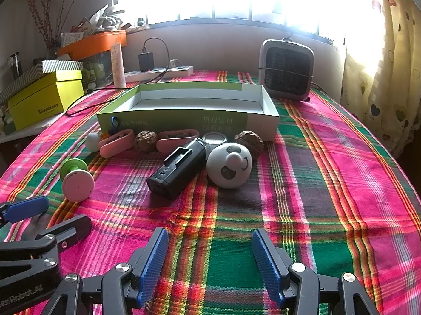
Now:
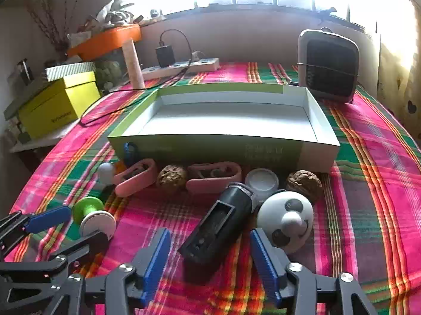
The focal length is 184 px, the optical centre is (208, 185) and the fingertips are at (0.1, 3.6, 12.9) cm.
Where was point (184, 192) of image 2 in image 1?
[155, 152]
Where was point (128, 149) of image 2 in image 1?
[113, 122]
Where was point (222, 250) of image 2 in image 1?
[181, 181]
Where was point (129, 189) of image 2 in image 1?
[111, 150]
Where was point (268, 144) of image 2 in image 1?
[221, 116]
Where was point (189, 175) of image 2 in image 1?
[160, 138]
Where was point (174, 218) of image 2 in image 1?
[145, 167]
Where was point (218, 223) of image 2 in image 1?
[178, 159]
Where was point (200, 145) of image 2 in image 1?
[169, 117]
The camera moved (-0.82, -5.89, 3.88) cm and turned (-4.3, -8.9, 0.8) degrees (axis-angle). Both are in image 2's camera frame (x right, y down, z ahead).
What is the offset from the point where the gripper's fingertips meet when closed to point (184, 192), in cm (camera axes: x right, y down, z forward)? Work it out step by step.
In image 1: (155, 152)
Lens distortion: small
Without the rotation = (155, 152) rotated by (4.3, 8.9, -0.8) degrees = (184, 139)
Parallax in y = 139 - 192 = -53 px
Pixels from centre = 139 - 185 = -46 px
Depth = (focal length * move down - pixels from centre * move ahead) / parallax = (184 * (-5.89) - (-46) * 3.88) / (-53) = (-1083.76 - (-178.48)) / (-53) = -905.28 / (-53) = 17.1 cm
Right of the camera = (x - centre x) * depth / focal length = (184 - 208) * 17.1 / 184 = -2.2 cm
Down from the camera = (y - centre y) * depth / focal length = (192 - 185) * 17.1 / 184 = 0.7 cm
Offset = (right, down, depth) - fingertips = (-2.2, 0.7, 17.1) - (0.1, 3.6, 12.9) = (-2.3, -2.9, 4.2) cm
Between the fingers? no
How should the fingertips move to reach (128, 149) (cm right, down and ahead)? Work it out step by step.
In image 1: (113, 122)
Lens distortion: too large to triangulate
Estimated depth: about 17.3 cm
Right of the camera: about -8.1 cm
Down from the camera: about -3.7 cm
Offset = (right, down, depth) - fingertips = (-8.1, -3.7, 17.3) - (0.1, 3.6, 12.9) = (-8.2, -7.3, 4.4) cm
Between the fingers? no
